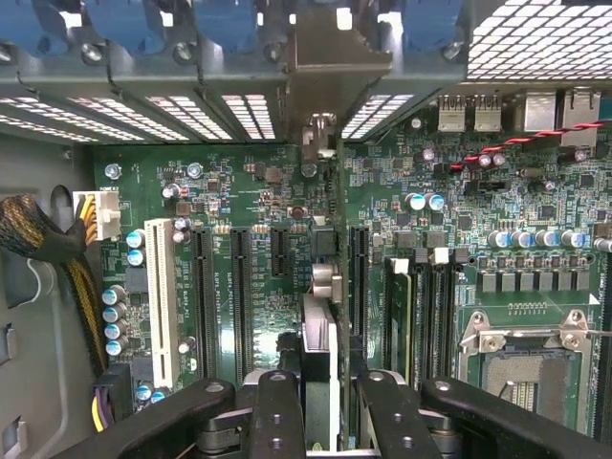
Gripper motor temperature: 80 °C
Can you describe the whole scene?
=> A black gripper reaches in from the bottom of the view, over a green circuit board covered in slots and small components. A metal case surrounds the board, with a row of vented slot covers along the top. There are bundled wires on the left and a thin red and black wire at the upper right.
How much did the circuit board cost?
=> I can't tell its price from a photo.
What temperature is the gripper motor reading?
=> The gripper motor is reading 80 °C.
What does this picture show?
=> It shows the inside of an open computer, with a robot gripper reaching in over the circuit board.
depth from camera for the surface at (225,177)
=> around 19.5 centimeters
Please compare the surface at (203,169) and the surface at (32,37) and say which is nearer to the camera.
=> the surface at (32,37)
